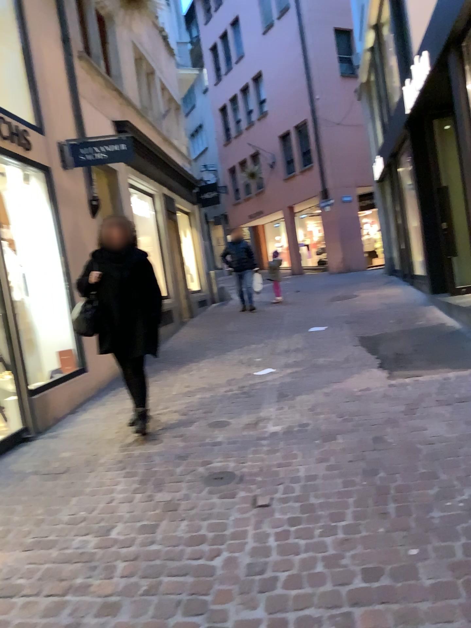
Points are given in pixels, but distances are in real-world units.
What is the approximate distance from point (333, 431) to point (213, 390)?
1.72 metres

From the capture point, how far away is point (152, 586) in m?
2.12

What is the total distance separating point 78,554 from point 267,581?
0.93m

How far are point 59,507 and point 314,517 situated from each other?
56.1 inches

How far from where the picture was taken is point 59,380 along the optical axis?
4.85 meters

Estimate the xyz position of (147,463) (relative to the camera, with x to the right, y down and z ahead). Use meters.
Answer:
(-0.56, 1.01, 3.36)

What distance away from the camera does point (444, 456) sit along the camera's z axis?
2.78 meters

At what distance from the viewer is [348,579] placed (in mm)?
1964

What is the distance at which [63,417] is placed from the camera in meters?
4.75

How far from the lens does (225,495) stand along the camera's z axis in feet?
9.18

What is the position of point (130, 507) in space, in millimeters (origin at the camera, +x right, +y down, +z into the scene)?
(-560, 1076, 2781)

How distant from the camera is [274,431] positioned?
365 centimetres

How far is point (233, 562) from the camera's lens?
2.20m

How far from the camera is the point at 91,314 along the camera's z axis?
4.09 m

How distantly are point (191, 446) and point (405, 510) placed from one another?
163cm

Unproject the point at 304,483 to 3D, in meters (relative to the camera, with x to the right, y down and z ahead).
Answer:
(0.38, 0.95, 2.80)

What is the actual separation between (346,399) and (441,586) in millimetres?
2218
